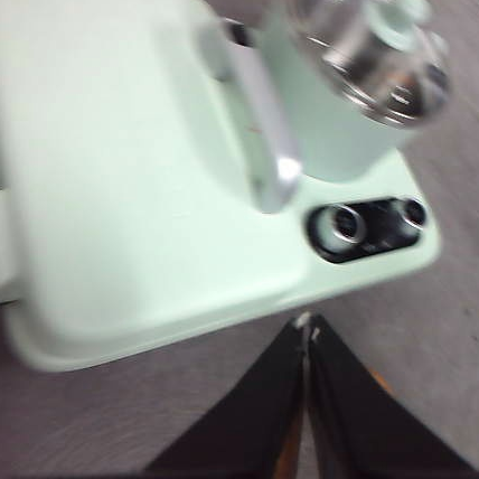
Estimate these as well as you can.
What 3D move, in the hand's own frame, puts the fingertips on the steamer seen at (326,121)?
1.3 cm right, 0.3 cm up, 26.3 cm forward
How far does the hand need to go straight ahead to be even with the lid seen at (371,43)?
29.4 cm
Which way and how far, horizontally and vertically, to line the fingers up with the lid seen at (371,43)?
4.7 cm right, 5.5 cm up
